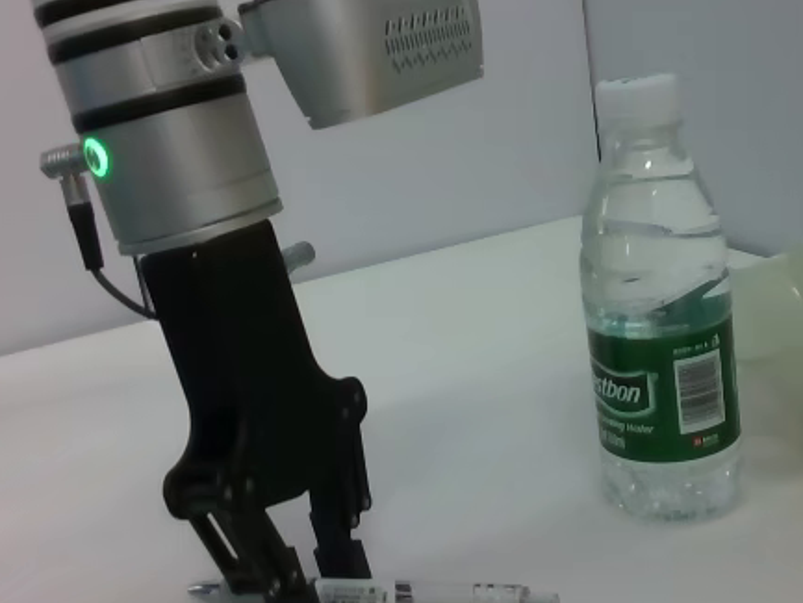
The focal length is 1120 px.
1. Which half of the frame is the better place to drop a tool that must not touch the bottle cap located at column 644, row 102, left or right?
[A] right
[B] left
[B] left
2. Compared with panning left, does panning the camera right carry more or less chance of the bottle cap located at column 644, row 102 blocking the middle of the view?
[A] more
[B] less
[A] more
